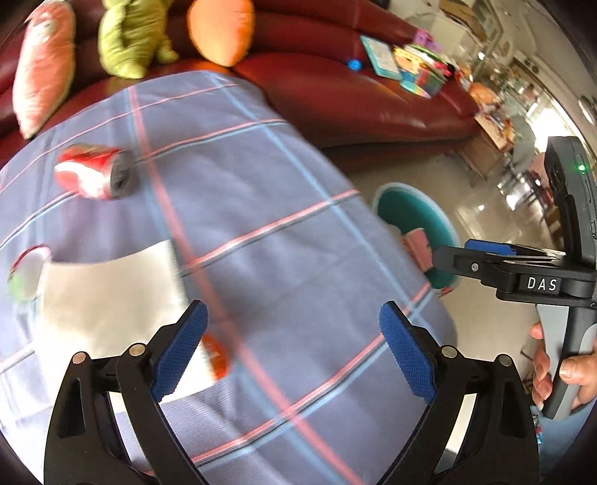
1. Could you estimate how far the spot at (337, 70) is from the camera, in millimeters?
Maybe 715 mm.
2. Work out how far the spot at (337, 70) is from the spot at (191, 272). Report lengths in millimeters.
Roughly 931 mm in a straight line.
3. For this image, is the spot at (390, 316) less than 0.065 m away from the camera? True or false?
False.
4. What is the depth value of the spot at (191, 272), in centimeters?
18.2 cm or so.
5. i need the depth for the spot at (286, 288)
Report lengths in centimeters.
It's about 19.6 cm away.
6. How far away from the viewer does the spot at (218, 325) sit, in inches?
6.6 in or so.
